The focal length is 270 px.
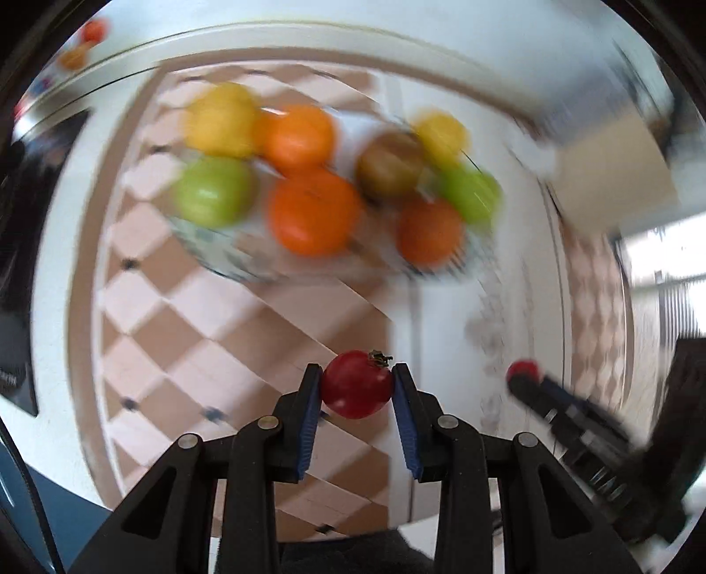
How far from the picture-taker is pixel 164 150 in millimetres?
190

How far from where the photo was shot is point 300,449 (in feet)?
0.218

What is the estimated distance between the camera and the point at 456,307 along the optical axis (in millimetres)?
242

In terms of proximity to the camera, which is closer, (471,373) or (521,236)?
(471,373)

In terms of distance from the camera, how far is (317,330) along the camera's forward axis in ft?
0.690

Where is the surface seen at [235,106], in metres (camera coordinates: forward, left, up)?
(0.135, 0.081, 0.130)

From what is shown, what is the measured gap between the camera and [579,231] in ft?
0.939

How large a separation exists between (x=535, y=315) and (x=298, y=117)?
318 mm

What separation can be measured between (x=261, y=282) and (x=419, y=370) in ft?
0.499

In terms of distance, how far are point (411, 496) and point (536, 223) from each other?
356 mm

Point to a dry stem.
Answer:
[379, 358]

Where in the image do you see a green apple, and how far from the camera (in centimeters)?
[212, 192], 14.8 centimeters

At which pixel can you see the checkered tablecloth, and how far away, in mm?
(221, 327), 192 mm

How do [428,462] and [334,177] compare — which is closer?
[428,462]

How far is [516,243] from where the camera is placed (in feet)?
0.897

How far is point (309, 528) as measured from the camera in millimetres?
185

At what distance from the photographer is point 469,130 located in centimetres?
28.1

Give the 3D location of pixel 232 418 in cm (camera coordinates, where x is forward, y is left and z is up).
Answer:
(18.6, 9.8, -9.6)

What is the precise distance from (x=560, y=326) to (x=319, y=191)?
33.4 centimetres

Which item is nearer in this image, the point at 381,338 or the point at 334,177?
the point at 334,177
